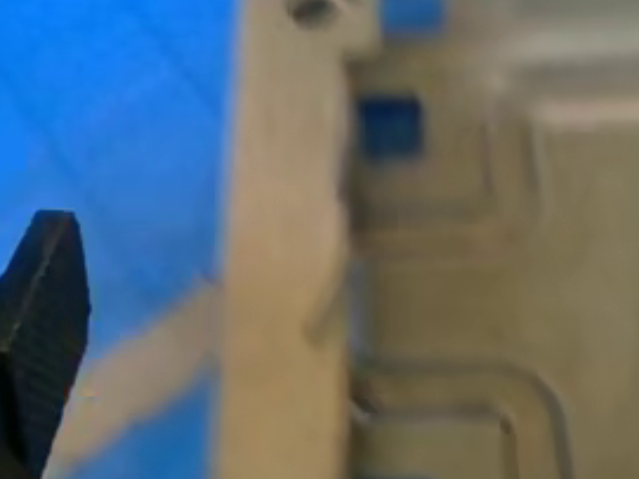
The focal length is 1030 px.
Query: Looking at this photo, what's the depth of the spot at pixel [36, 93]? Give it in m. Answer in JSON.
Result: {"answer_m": 0.276}
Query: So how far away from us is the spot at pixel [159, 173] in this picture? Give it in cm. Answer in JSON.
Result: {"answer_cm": 25.7}
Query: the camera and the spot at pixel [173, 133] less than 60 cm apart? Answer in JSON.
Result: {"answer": true}
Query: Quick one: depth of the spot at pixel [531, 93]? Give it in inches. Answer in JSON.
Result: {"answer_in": 9.6}
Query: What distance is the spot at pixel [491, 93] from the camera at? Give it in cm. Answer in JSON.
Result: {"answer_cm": 24.6}
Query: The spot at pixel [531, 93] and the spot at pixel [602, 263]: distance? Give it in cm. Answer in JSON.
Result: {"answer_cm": 4.7}
